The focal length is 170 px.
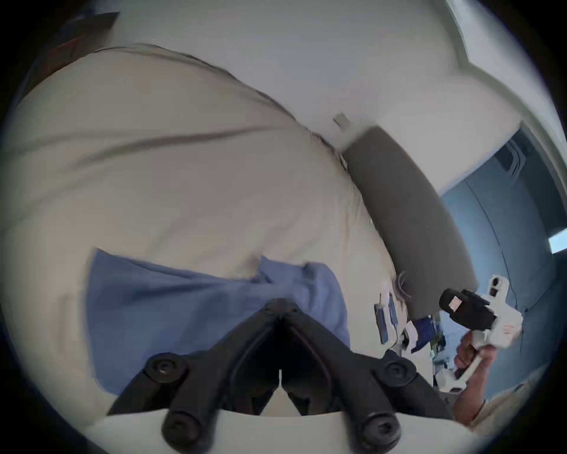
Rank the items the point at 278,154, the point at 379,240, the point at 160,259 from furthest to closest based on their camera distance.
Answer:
1. the point at 379,240
2. the point at 278,154
3. the point at 160,259

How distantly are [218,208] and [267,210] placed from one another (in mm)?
113

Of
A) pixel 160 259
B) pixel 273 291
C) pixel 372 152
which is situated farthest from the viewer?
pixel 372 152

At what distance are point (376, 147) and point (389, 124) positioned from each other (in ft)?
1.052

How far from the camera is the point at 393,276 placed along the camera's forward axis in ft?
2.630

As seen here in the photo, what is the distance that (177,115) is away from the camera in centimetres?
28.0

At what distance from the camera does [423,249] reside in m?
0.765

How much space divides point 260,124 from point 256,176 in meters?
0.327

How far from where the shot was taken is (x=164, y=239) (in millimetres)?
173

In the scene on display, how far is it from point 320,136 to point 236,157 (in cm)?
119.6

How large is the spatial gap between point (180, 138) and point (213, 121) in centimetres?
14.9

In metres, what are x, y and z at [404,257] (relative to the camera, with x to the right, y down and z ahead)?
(0.742, 0.182, 0.855)

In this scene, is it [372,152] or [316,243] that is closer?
[316,243]

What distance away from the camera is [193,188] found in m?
0.240

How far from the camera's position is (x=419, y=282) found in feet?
2.424

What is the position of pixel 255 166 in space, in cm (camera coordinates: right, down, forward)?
(-7.1, -15.1, 39.1)

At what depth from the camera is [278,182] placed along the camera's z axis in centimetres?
43.1

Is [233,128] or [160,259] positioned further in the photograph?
[233,128]

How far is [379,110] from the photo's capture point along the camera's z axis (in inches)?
42.09

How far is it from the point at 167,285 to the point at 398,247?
1.136 m

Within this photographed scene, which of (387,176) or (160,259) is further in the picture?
(387,176)

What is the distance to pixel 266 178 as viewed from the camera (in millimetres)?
401

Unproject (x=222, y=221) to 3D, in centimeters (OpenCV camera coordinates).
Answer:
(-9.6, -0.9, 25.1)
